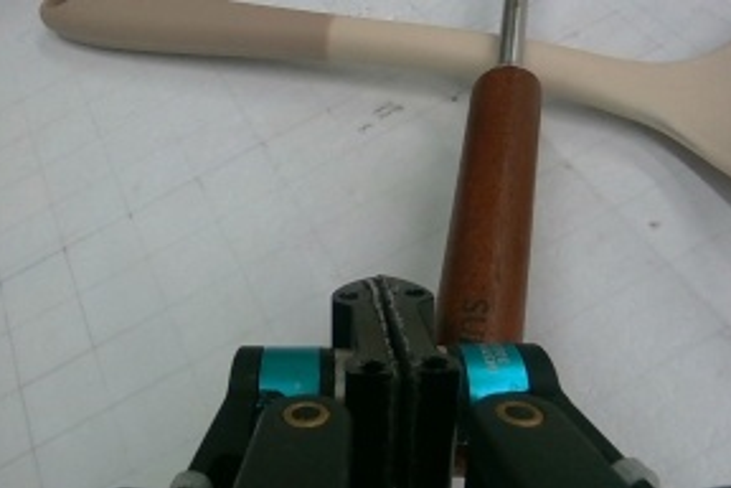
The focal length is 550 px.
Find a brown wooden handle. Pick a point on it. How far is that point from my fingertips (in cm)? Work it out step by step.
Where the fingertips would meet: at (364, 335), depth ≈ 11.2 cm
Brown wooden handle: at (486, 260), depth ≈ 10.2 cm
Forward = object depth - fingertip depth = 10.2 - 11.2 = -1.0 cm
Right of the fingertips ≈ 2.2 cm
Down from the fingertips ≈ -1.4 cm
Straight-line distance = √(forward² + right² + down²) = √((-1.0)² + 2.2² + (-1.4)²) = 2.8 cm
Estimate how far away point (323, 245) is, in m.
0.16
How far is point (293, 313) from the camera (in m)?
0.15
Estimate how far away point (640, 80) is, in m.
0.15
